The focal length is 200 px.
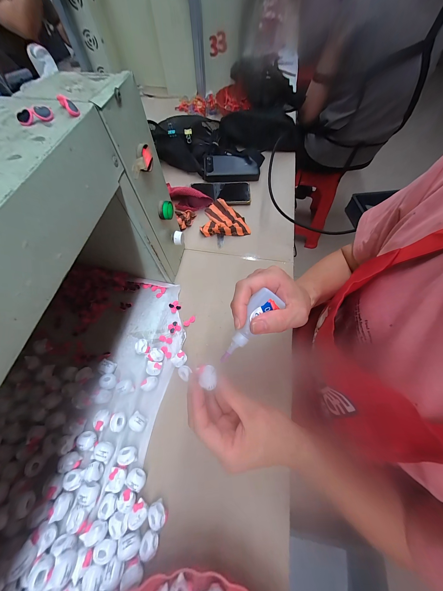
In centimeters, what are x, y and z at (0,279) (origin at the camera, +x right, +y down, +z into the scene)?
(-13.5, -1.0, 12.1)

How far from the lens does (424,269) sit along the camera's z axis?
0.185m

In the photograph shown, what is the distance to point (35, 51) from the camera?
2.137ft

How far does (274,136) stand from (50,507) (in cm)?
89.8

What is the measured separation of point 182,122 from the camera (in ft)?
1.901

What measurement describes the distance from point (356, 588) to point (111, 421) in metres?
1.168

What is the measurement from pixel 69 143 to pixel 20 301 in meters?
0.124

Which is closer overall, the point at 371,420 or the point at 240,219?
the point at 371,420

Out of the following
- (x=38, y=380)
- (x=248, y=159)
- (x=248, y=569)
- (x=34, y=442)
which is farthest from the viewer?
(x=248, y=159)

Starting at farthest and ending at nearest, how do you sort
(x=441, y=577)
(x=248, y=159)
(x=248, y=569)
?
(x=248, y=159), (x=248, y=569), (x=441, y=577)

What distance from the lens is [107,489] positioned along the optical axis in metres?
0.268

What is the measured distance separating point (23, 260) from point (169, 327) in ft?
0.851

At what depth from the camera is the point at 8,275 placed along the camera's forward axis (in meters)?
0.125

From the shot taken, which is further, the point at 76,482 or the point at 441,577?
the point at 76,482

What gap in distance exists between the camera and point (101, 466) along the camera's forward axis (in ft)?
0.896

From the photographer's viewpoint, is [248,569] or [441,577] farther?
[248,569]

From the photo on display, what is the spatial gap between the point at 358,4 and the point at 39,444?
48.53 inches

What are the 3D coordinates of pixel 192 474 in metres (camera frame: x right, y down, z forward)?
(-0.043, 0.260, 0.289)

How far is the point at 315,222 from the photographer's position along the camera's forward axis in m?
1.211

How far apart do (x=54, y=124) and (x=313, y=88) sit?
98.6 centimetres

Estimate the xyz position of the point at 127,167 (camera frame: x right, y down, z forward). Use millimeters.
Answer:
(-106, -144, 224)

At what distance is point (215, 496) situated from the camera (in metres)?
0.278

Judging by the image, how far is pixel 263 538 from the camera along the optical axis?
25.3 cm
